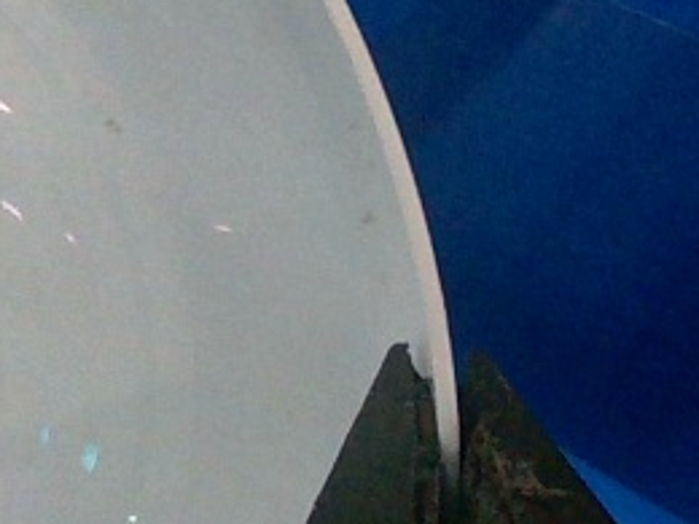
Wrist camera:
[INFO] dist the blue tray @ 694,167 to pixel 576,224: 3.4 in
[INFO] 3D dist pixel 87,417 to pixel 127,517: 0.5 in
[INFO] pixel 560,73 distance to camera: 25.0 in
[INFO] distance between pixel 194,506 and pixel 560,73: 21.7 in
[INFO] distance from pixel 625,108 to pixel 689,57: 2.7 in
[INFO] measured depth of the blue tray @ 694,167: 23.2 in
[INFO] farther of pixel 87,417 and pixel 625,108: pixel 625,108
